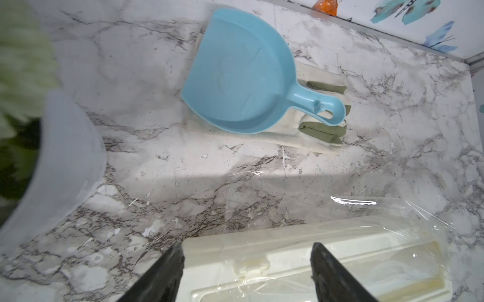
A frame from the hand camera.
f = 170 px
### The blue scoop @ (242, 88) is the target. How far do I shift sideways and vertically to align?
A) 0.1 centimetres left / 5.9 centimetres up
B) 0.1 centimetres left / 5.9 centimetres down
A

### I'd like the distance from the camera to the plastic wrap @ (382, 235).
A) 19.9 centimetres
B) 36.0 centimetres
A

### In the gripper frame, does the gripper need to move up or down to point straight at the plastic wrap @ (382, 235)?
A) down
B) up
A

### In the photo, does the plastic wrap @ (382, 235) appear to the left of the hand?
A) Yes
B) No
B

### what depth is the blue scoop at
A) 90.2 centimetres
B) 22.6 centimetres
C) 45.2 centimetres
B

